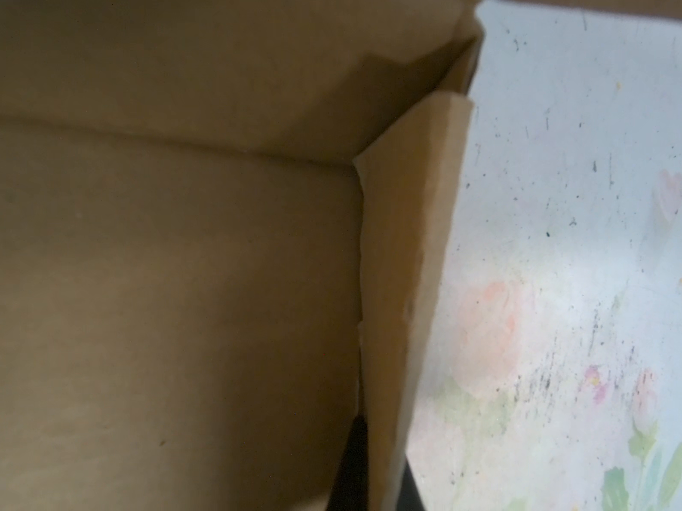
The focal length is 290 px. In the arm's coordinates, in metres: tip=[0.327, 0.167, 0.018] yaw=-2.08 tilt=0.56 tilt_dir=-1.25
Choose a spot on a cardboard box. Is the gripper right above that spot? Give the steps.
Cardboard box: at (176, 255)
Spot straight below the gripper: (357, 417)
Error right in the image ≈ -0.052 m
Error up in the image ≈ 0.054 m
Image right, in the arm's axes = (cos(yaw), sin(yaw)) = (cos(-2.08), sin(-2.08)) = (-0.487, -0.873)
Image up, in the arm's axes = (-sin(yaw), cos(yaw)) = (0.873, -0.487)
Move = error right * image right + error up * image up = -0.052 * (-0.487, -0.873) + 0.054 * (0.873, -0.487) = (0.072, 0.019) m
Target = tip + move = (0.327, 0.167) + (0.072, 0.019) = (0.399, 0.186) m
Distance to move = sqrt(0.072^2 + 0.019^2) = 0.074 m
Lined up (within 0.02 m)? 0.074 >= 0.02, so no
